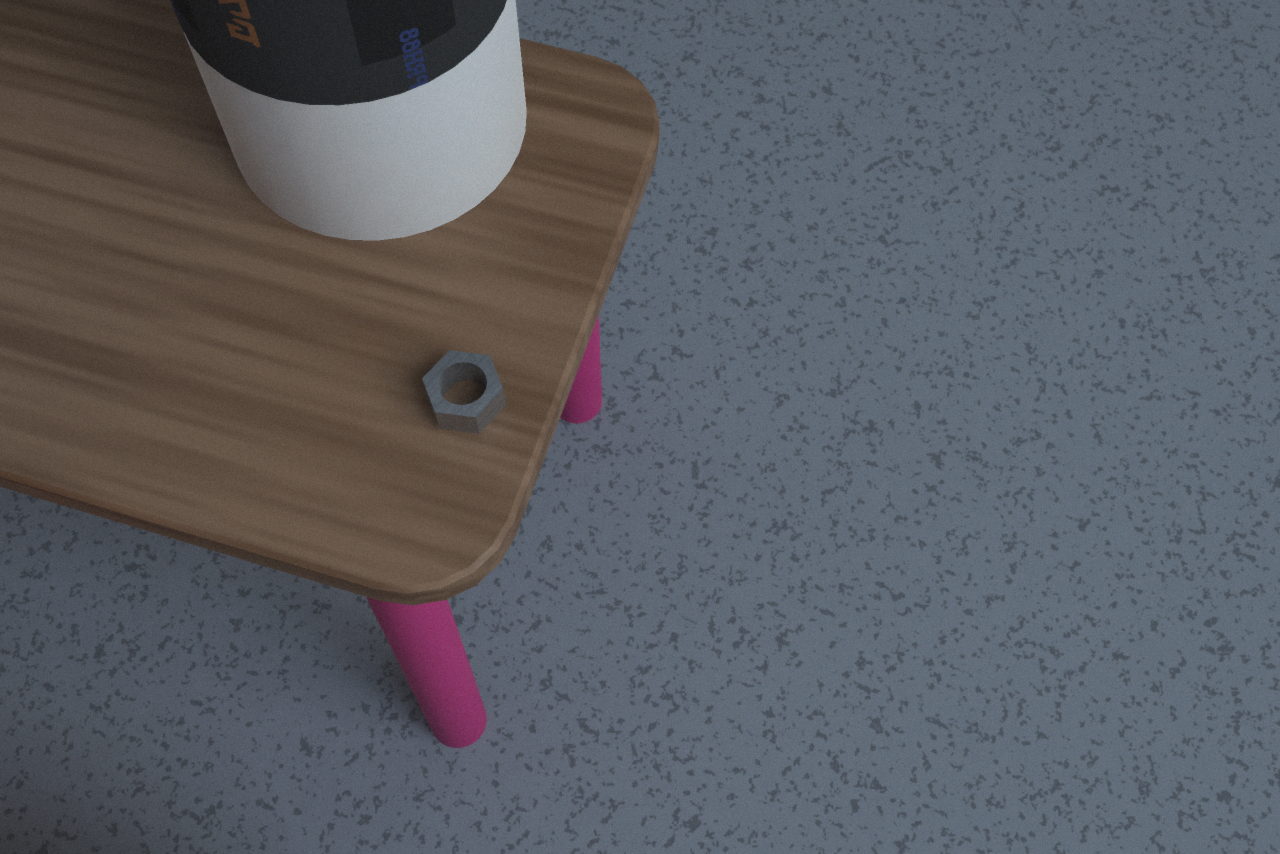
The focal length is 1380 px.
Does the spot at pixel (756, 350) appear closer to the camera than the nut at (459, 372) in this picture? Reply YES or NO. NO
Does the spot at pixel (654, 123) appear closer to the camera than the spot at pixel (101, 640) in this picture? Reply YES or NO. YES
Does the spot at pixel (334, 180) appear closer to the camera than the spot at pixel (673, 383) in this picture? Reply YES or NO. YES
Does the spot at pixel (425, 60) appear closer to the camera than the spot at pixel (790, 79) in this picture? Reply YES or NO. YES
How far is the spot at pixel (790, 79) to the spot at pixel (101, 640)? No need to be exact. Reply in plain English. Best guess: 28 cm.
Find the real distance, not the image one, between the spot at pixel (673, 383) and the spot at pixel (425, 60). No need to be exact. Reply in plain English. ~19 cm
